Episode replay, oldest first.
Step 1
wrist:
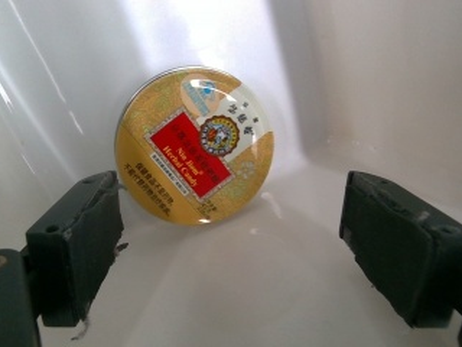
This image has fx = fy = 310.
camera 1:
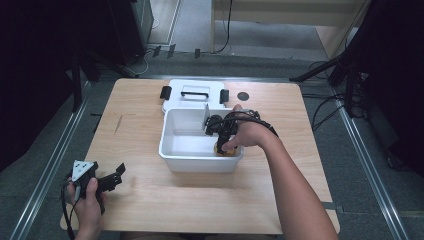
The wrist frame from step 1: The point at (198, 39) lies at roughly 14.3 cm from the camera.
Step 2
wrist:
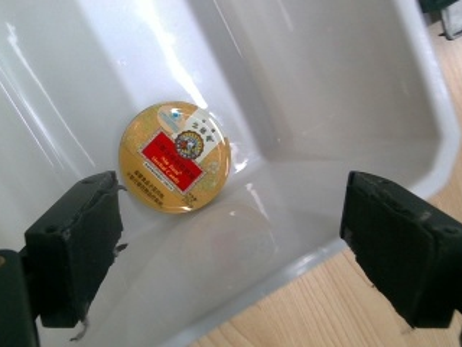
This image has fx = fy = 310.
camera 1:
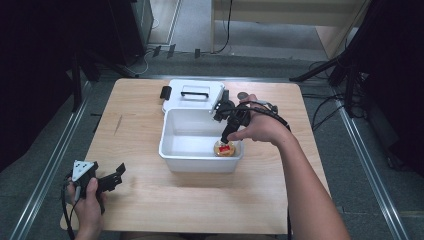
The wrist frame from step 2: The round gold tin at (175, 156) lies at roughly 19.0 cm from the camera.
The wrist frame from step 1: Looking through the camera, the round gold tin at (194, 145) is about 13.2 cm away.
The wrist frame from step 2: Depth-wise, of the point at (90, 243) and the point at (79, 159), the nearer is the point at (90, 243).
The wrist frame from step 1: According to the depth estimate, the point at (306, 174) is 17.5 cm from the camera.
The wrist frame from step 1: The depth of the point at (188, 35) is 14.2 cm.
